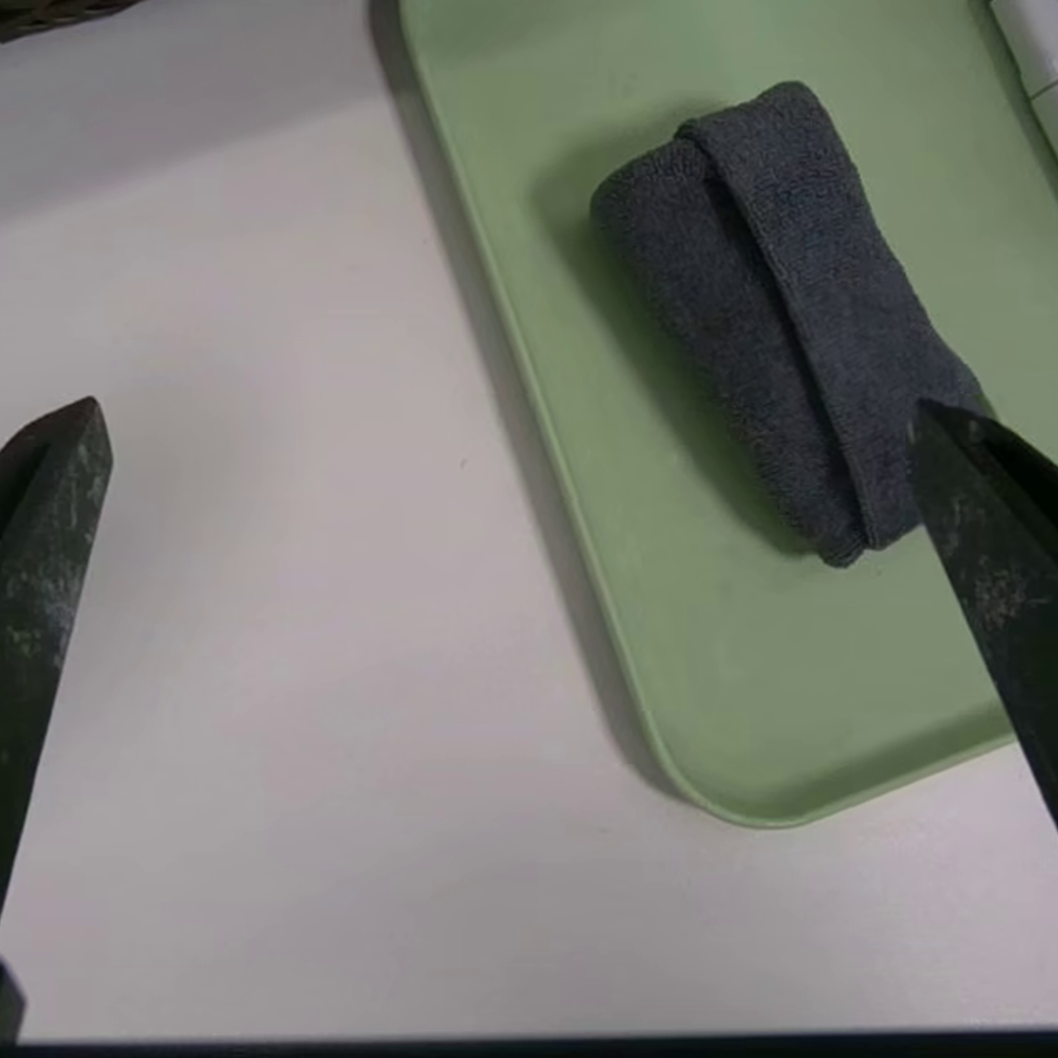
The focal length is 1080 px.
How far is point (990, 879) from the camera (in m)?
0.294
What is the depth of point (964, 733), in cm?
29.5
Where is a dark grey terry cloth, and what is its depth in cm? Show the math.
Location: (733, 213)
Opposite edges: (709, 385), (897, 263)
Apparent size = √((897 - 709)² + (385 - 263)²) = 224 px
True size ≈ 5.7 cm
Depth = focal length · true size / apparent size = 1080 · 5.7 / 224 = 27.5 cm
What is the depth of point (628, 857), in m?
0.287
